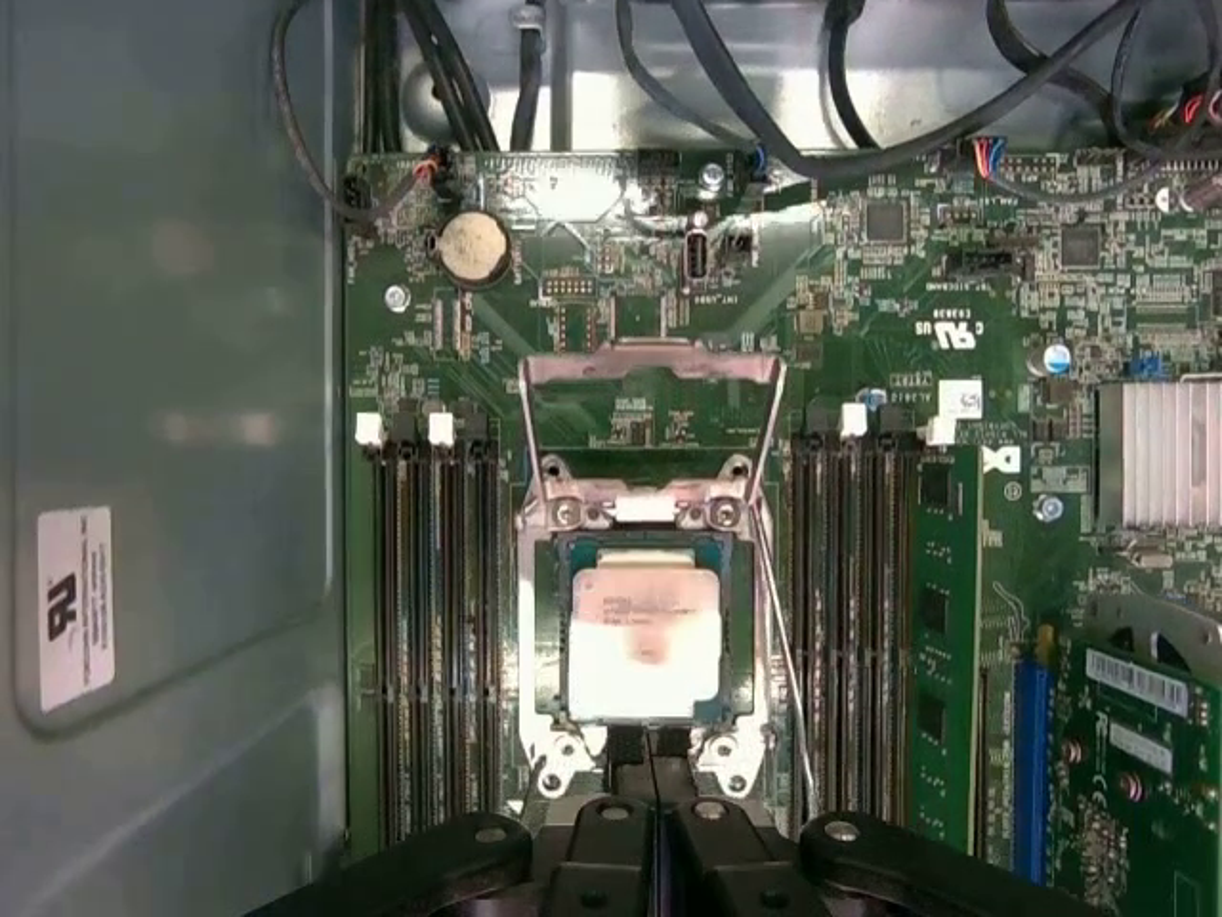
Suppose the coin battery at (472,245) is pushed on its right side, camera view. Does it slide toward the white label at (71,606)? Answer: Yes.
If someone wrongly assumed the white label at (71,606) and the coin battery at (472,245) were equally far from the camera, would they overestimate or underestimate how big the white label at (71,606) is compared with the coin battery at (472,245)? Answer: Overestimate.
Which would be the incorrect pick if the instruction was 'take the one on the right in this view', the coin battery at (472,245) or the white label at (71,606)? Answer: The white label.
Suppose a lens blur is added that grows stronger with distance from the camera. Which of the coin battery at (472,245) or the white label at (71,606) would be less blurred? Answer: The white label.
